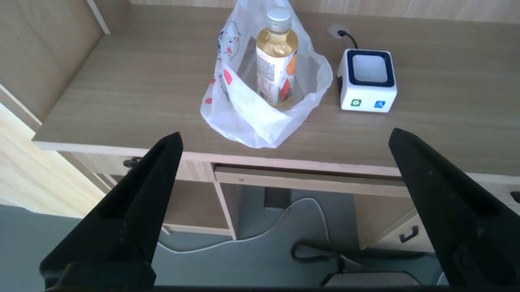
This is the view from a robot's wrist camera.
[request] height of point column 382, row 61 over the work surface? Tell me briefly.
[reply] Relative to the work surface, the height of point column 382, row 61 is 0.065 metres.
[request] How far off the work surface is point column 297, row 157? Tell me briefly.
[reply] Measured up from the work surface, point column 297, row 157 is at 0.000 metres.
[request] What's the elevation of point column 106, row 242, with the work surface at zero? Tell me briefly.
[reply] Point column 106, row 242 is 0.320 metres above the work surface.
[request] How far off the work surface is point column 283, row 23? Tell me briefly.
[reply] Relative to the work surface, the height of point column 283, row 23 is 0.172 metres.
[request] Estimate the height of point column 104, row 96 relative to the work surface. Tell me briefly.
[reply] Measured up from the work surface, point column 104, row 96 is at 0.000 metres.
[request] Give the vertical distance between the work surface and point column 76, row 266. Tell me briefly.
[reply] Measured up from the work surface, point column 76, row 266 is at 0.326 metres.
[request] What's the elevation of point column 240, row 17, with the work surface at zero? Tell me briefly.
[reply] Point column 240, row 17 is 0.127 metres above the work surface.
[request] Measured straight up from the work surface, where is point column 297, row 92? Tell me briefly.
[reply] Relative to the work surface, the height of point column 297, row 92 is 0.017 metres.
